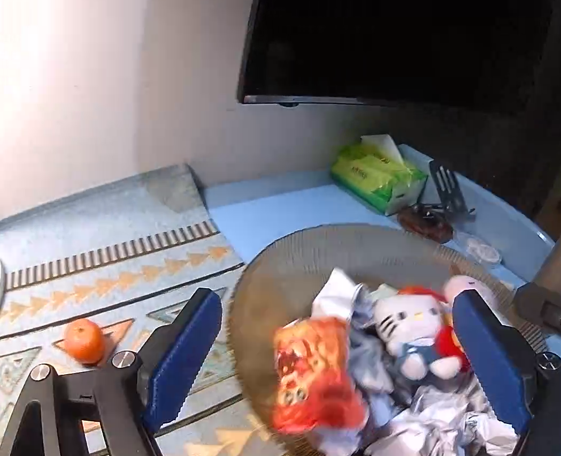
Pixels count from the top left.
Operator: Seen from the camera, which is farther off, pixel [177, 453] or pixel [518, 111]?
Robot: Pixel [518, 111].
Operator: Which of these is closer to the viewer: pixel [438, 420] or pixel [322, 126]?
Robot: Pixel [438, 420].
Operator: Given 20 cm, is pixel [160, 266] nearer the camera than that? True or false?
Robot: False.
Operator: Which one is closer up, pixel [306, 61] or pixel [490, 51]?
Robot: Pixel [306, 61].
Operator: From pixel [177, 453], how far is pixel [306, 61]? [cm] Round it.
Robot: 38 cm.
